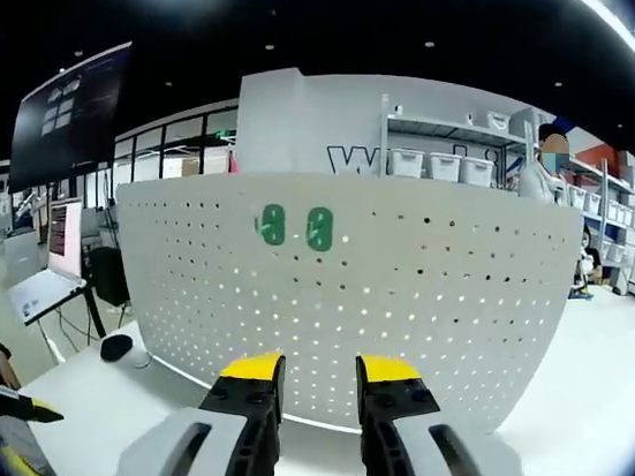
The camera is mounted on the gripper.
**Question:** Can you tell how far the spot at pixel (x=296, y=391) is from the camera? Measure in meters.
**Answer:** ~0.299 meters.

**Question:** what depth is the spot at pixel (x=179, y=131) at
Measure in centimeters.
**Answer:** ~356.2 centimeters.

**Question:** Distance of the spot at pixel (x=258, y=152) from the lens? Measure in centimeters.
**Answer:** ~269.0 centimeters.

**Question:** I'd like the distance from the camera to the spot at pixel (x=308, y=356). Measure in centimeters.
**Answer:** ~27.8 centimeters.

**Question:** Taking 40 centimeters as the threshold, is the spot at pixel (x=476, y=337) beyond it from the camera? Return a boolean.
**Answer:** False

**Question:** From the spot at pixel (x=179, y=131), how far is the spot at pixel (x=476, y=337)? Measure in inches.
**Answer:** ~186.2 inches.

